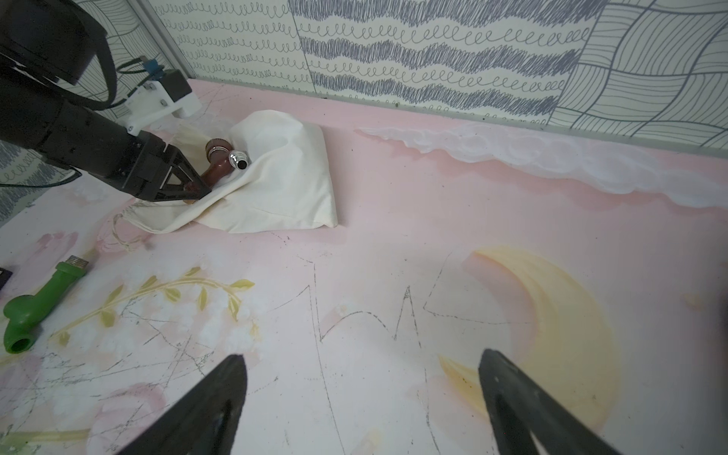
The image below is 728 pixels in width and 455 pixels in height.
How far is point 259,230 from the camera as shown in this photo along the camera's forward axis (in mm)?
335

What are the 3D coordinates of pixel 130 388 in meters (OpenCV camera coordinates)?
(-0.230, 0.155, 0.254)

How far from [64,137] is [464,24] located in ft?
1.468

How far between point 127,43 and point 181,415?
0.791 m

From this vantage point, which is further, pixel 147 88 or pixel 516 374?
pixel 147 88

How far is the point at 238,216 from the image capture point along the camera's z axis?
334 mm

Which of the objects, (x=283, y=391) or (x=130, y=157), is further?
(x=130, y=157)

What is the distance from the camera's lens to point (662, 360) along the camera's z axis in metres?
0.202

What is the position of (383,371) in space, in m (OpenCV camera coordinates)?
(0.021, 0.124, 0.228)

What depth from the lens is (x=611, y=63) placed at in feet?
0.970

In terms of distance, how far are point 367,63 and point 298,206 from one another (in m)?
0.278

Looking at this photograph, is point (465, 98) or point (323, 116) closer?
point (465, 98)

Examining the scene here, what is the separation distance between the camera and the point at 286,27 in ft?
1.459

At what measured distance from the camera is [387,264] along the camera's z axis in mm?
282

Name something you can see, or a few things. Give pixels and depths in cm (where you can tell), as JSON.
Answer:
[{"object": "thin cord", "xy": [118, 232]}, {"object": "green pipe fitting", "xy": [39, 298]}, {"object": "brown tap", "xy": [219, 165], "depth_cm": 37.0}, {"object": "bag", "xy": [283, 185], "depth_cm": 30.1}]

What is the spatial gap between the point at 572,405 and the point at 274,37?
0.619 meters

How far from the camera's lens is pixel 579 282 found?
0.792 feet

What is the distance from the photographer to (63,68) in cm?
22.0
